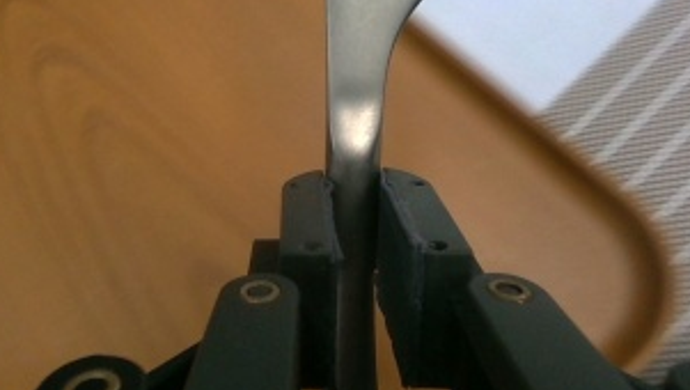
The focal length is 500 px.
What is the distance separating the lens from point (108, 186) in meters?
0.200

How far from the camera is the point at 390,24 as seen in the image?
9.8 centimetres

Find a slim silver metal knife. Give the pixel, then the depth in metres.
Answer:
(370, 47), 0.099 metres

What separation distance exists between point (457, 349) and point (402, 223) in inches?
0.86

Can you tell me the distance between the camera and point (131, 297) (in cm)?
18.7

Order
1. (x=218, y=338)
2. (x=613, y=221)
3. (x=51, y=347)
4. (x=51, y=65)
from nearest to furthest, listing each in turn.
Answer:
(x=218, y=338) → (x=613, y=221) → (x=51, y=347) → (x=51, y=65)

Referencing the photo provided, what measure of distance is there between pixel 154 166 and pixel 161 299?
0.177 ft

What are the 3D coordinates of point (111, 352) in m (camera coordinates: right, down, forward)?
(-0.088, 0.059, 0.182)

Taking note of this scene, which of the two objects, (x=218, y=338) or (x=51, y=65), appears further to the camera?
(x=51, y=65)

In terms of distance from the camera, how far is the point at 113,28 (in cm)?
22.0

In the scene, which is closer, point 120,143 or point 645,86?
point 645,86

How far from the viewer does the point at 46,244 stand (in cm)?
19.8

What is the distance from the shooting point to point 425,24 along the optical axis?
7.86 inches

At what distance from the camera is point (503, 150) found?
7.07 inches

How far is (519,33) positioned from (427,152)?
0.060m

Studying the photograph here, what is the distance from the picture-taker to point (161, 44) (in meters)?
0.214

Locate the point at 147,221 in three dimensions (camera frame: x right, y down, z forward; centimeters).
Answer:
(-7.9, 1.1, 19.3)
